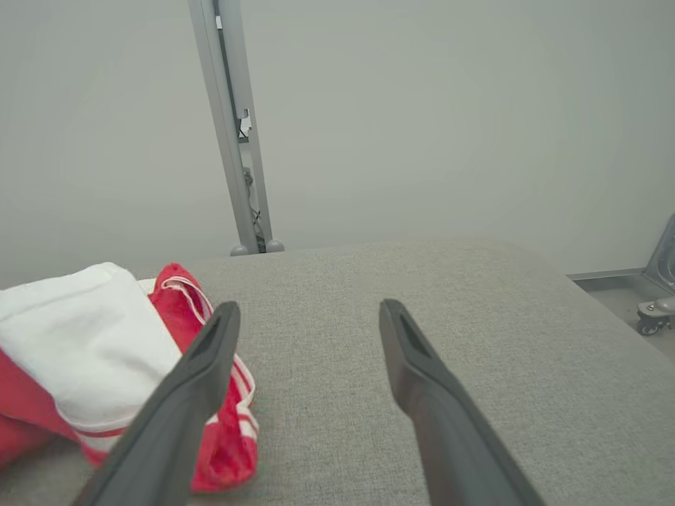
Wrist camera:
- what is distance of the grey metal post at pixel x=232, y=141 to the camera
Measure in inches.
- Roughly 25.2 inches.
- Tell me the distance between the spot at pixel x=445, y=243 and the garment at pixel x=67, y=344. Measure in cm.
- It comes to 41.5 centimetres.
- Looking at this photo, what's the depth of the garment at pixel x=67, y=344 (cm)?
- 16.8 centimetres.
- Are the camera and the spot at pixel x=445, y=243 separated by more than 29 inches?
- No.
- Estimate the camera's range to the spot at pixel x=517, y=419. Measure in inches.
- Its depth is about 9.0 inches.
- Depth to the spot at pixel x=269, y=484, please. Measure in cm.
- That's 18.5 centimetres.
